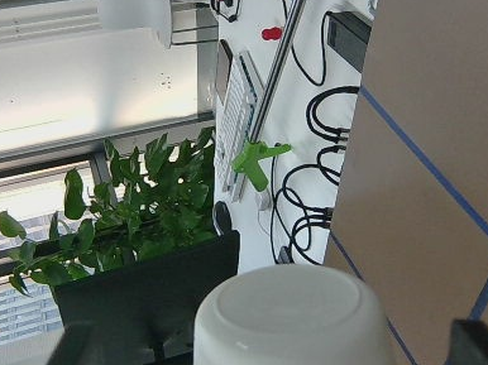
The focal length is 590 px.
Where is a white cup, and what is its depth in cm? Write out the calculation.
Pixel: (292, 350)
Endpoints: (195, 346), (390, 346)
Size in pixels = 390 - 195 = 195 px
Real size ~ 6.7 cm
Distance from the camera = focal length * real size / size in pixels = 590 * 6.7 / 195 = 20.3 cm
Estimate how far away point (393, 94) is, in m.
0.584
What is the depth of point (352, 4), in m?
0.764
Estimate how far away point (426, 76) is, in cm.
52.8
